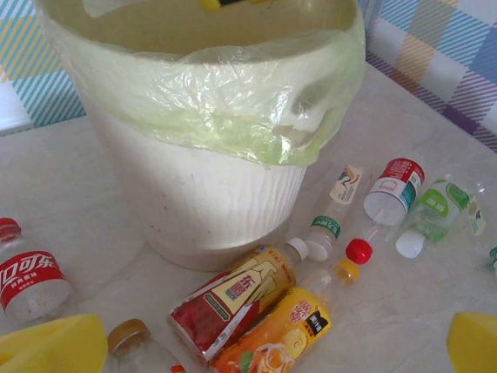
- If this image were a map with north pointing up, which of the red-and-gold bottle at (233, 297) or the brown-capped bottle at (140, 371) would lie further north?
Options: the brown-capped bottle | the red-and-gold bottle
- the red-and-gold bottle
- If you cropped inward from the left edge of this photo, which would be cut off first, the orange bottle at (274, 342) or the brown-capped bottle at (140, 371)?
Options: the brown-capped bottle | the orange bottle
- the brown-capped bottle
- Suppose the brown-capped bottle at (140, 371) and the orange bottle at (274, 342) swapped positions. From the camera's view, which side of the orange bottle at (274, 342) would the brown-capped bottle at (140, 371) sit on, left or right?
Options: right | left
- right
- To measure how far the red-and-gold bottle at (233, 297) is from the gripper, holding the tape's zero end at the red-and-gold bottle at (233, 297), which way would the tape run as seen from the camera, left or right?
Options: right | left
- right
